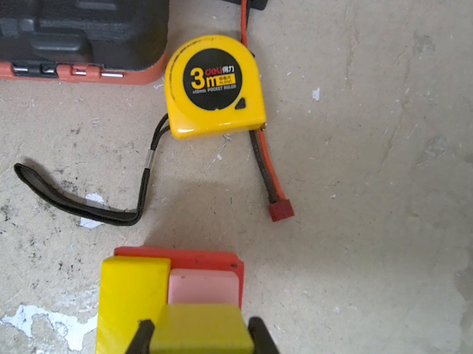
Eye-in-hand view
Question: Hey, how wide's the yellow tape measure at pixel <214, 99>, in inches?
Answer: It's about 2.2 in across.

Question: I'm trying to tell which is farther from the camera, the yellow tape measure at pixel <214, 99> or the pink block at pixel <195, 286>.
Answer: The yellow tape measure is deeper.

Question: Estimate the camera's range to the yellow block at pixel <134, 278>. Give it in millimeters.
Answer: Somewhere near 115 mm.

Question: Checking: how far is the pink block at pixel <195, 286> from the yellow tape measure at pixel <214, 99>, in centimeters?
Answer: I'd say 9.8 cm.

